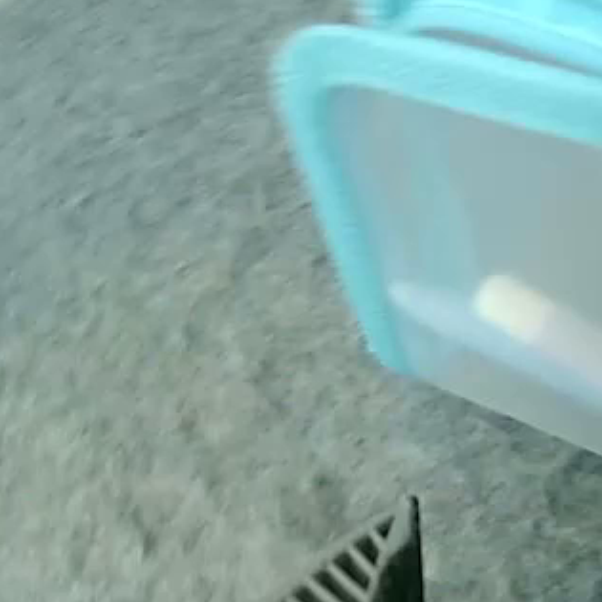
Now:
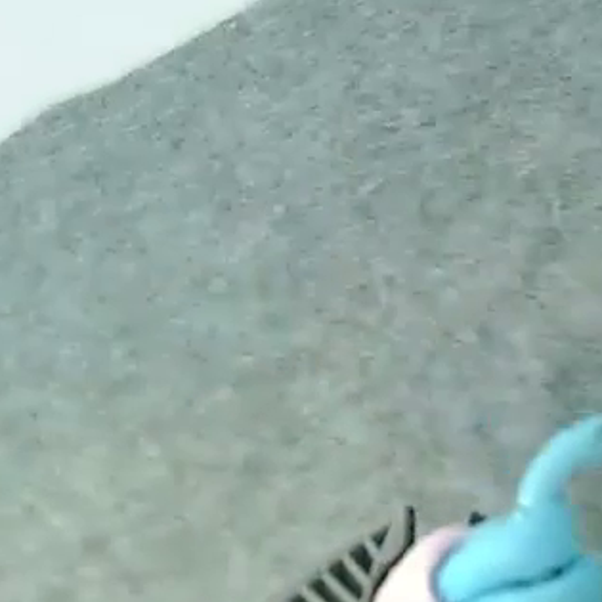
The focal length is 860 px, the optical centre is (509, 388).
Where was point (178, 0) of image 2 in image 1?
out of view
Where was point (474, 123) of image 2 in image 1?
[199, 133]
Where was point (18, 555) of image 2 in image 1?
out of view
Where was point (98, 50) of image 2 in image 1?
out of view
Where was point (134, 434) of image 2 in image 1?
out of view
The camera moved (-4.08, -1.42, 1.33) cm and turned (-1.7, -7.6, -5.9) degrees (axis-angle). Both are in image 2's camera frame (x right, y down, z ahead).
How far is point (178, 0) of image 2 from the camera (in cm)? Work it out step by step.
Same point in image 1: out of view, so can't triangulate
Depth by eye: about 31.8 cm
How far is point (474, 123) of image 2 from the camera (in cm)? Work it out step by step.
Same point in image 1: (199, 133)
Lens distortion: small
With the camera's turn undone = (199, 133) rotated by (1.7, 7.6, 5.9) degrees = (348, 91)
Parallax in x = 348 - 474 = -126 px
Pixels from centre = 348 - 509 = -161 px
Depth = (focal length * move right - pixels from centre * move ahead) / parallax = (860 * (-4.08) - (-161) * 1.33) / (-126) = (-3508.8 - (-214.13)) / (-126) = -3294.67 / (-126) = 26.1 cm
